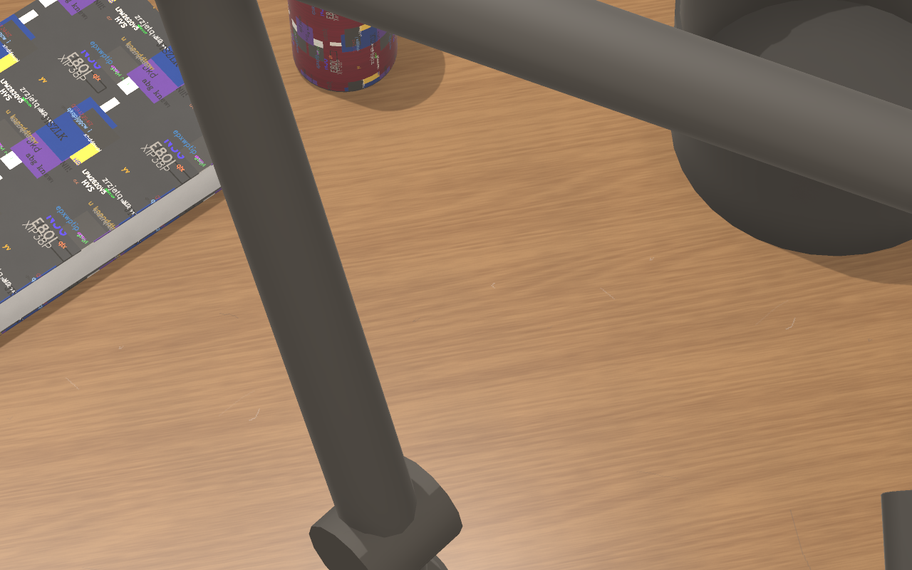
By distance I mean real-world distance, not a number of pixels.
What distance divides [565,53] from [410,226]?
57.8 cm

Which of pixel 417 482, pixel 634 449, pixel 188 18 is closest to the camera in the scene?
pixel 188 18

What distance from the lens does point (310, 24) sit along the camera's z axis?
1.852 meters

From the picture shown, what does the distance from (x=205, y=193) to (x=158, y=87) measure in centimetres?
7.2

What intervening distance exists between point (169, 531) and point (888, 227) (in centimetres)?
46.2

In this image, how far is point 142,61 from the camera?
1.882 meters

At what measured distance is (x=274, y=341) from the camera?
71.32 inches

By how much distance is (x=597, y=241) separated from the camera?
1.846 m

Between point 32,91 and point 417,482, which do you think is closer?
point 417,482

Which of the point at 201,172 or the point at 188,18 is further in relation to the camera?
the point at 201,172

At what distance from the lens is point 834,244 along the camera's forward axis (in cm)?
182.8

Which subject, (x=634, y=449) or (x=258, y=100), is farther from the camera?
(x=634, y=449)

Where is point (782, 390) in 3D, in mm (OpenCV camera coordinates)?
(192, 62, 1790)

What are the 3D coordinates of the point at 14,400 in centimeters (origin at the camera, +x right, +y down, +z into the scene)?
(-25.9, 6.8, 179.2)

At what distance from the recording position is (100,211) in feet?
5.984

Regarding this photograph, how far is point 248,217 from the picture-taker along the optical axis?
1412 mm

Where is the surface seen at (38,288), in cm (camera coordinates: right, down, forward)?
(-24.7, 0.2, 181.1)

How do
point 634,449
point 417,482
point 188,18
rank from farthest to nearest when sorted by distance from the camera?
point 634,449 > point 417,482 > point 188,18

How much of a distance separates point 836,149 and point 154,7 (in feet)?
2.352

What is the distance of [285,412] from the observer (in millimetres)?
1786

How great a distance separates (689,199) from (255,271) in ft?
1.574

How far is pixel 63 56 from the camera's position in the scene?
188.5 cm

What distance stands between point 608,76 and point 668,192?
1.914 ft
